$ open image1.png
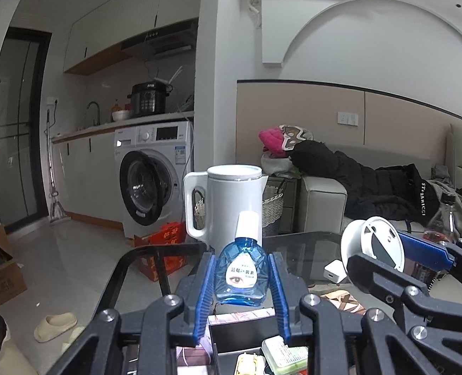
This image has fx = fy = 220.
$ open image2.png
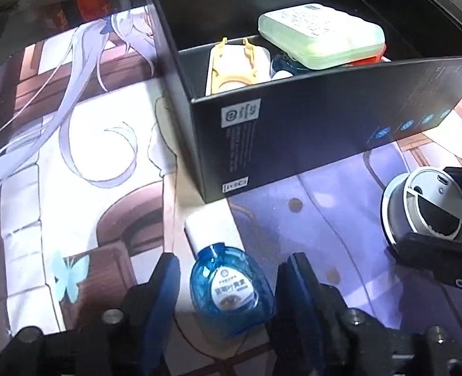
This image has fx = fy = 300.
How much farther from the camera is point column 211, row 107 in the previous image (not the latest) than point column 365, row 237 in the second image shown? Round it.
105 cm
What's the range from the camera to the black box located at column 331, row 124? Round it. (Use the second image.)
Roughly 12 cm
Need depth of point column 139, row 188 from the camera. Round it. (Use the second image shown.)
Roughly 15 cm
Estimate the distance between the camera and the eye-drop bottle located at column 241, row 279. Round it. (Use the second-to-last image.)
Roughly 11 cm
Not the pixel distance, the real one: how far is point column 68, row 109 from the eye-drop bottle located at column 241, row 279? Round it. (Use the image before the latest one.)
Roughly 278 cm
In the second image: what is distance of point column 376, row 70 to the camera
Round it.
Roughly 9 cm
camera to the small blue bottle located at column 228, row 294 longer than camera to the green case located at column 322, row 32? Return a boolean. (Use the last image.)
False
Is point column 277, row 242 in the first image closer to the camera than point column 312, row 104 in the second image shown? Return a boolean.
False
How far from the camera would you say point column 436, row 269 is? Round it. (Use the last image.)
Roughly 10 cm
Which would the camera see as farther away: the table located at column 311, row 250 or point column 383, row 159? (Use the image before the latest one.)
Point column 383, row 159
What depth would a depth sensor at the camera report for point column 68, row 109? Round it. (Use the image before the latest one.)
Roughly 188 cm
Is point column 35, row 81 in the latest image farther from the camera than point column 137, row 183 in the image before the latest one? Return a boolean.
False
